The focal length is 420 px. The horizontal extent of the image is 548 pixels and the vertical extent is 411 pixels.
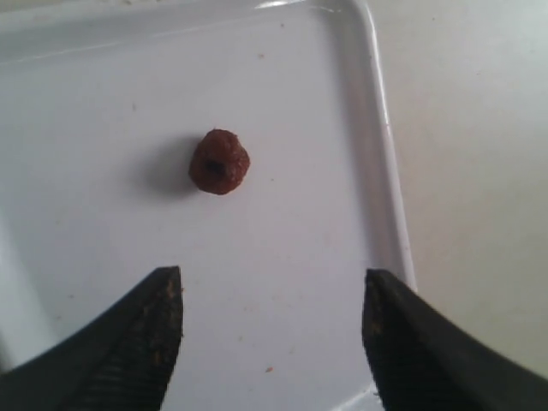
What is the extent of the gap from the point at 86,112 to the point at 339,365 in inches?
7.27

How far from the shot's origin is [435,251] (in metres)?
0.25

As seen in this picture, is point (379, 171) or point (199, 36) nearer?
point (199, 36)

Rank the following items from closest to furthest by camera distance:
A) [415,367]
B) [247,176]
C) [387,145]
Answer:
[415,367] < [247,176] < [387,145]

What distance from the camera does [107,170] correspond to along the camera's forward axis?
17.6 centimetres

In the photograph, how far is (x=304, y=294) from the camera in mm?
222

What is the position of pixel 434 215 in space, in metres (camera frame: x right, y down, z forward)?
(0.094, 0.017, 0.246)

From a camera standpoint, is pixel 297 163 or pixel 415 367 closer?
pixel 415 367

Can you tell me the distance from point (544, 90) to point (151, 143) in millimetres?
236

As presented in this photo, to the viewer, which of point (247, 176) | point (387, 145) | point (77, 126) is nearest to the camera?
point (77, 126)

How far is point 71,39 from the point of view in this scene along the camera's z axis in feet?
0.53

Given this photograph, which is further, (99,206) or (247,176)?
(247,176)

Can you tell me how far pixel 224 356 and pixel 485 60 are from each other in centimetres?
21.4

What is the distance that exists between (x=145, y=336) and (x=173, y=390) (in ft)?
0.44

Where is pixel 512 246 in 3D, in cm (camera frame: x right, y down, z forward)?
(15.4, 3.9, 27.4)

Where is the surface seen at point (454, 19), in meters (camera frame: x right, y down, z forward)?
(0.097, -0.089, 0.228)

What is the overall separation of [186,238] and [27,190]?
66 mm

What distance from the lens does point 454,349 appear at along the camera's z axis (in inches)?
3.05

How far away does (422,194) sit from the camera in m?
0.24

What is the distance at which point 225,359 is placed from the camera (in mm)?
211

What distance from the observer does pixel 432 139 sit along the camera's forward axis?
0.24m

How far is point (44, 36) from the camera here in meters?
0.16
